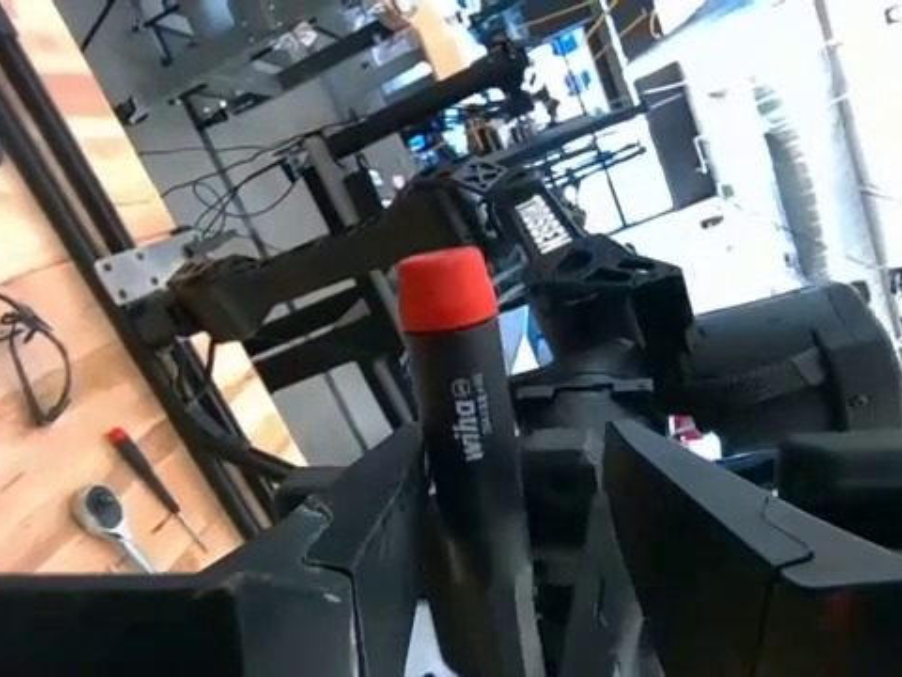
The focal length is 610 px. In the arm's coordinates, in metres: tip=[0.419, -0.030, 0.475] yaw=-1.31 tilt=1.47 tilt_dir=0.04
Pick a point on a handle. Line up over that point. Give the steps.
Handle: pixel (459, 414)
Spot straight below the gripper: left of the picture
Offset right in the picture: about -0.017 m (measured in the arm's xy plane; from this camera angle, the point appears right of the landing spot)
Offset up in the picture: about -0.007 m
Picture right, in the arm's axes = (cos(yaw), sin(yaw)) = (cos(-1.31), sin(-1.31)) = (0.258, -0.966)
Picture up, in the arm's axes = (-sin(yaw), cos(yaw)) = (0.966, 0.258)
Move = offset right * picture right + offset up * picture up = -0.017 * (0.258, -0.966) + (-0.007) * (0.966, 0.258) = (-0.011, 0.015) m
New position = tip + move = (0.419, -0.030) + (-0.011, 0.015) = (0.408, -0.015) m
Distance to move = sqrt((-0.011)^2 + 0.015^2) = 0.019 m
Lined up already (within 0.02 m)? 0.019 < 0.02, so yes
